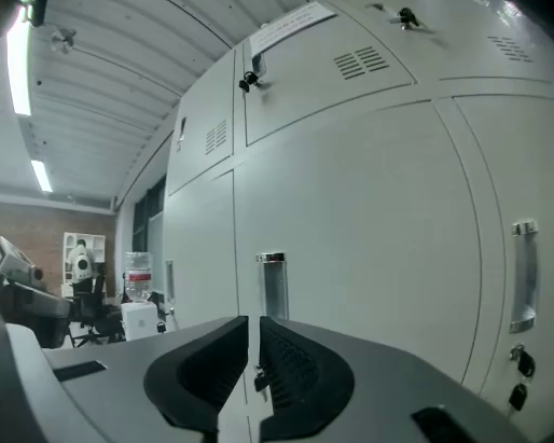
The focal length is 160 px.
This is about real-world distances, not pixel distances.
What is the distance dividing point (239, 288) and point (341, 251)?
151 mm

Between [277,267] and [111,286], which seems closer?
[277,267]

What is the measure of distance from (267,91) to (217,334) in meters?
0.348

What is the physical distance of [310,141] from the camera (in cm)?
19.8

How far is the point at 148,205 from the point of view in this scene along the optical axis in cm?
250.2

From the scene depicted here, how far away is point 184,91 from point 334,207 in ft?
6.666

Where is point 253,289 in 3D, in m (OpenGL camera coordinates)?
(-0.031, -0.093, -0.210)

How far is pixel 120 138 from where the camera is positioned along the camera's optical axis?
1543 mm

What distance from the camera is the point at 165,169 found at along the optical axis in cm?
217.0

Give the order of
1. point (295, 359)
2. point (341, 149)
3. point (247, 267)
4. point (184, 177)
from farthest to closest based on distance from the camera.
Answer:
point (184, 177) > point (247, 267) > point (341, 149) > point (295, 359)

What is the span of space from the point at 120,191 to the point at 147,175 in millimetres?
1657

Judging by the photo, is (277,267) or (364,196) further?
(277,267)

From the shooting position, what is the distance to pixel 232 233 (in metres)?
0.245

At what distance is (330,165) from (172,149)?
19.49 inches

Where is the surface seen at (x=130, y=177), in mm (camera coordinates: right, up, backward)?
(-2677, 893, -2303)

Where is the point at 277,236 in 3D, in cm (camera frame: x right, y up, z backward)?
(0.1, -1.9, -20.4)

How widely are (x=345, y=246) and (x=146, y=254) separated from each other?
169.8cm

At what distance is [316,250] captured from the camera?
0.578 ft

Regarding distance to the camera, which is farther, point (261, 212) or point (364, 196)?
point (261, 212)

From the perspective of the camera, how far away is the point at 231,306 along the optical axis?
0.740 ft

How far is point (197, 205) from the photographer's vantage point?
12.09 inches

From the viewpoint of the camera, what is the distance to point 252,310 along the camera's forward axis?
20.5cm

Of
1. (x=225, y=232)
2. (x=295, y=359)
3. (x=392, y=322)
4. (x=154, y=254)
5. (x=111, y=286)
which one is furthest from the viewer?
(x=111, y=286)
